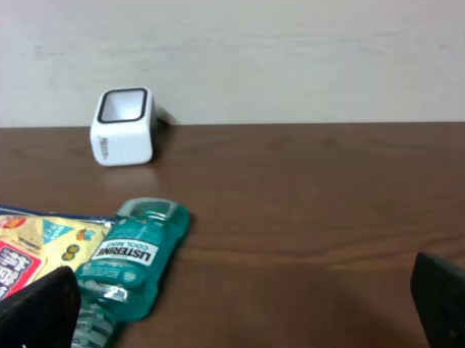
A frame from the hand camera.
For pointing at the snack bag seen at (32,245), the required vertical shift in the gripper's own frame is down.
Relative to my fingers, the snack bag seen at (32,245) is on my left.
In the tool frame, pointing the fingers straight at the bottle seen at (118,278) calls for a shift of 9 cm to the left and 12 cm down.
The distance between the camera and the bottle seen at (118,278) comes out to 26 cm.
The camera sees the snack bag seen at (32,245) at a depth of 30 cm.
